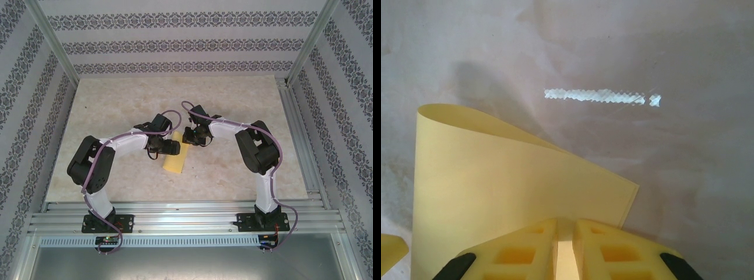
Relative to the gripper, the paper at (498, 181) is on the left.
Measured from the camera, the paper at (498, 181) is 9 cm away.
